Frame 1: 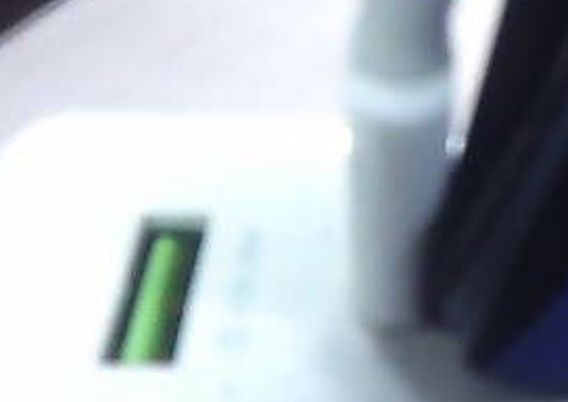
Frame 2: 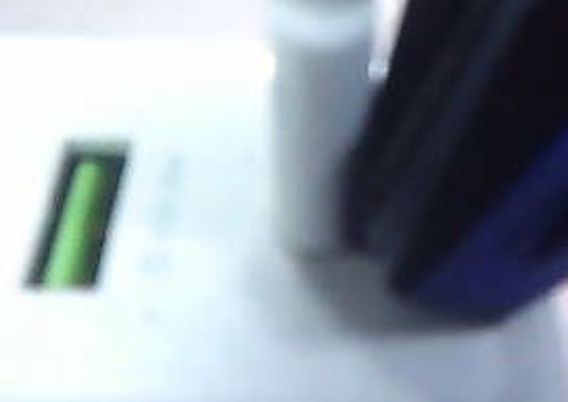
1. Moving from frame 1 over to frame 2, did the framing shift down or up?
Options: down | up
down
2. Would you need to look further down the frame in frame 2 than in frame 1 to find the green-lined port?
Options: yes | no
no
